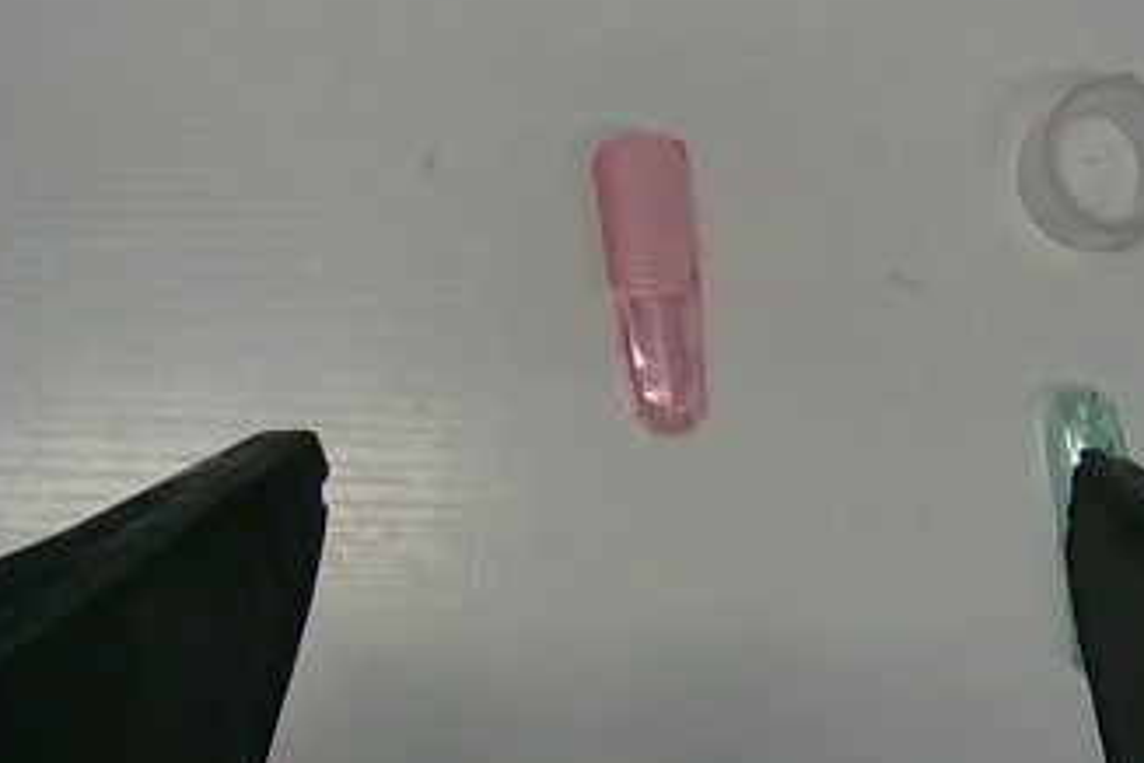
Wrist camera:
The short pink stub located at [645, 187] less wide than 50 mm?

yes

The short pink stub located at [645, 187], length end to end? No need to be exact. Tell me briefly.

Roughly 85 mm at its longest.

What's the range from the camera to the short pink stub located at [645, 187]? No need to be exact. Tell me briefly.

That's 390 mm.

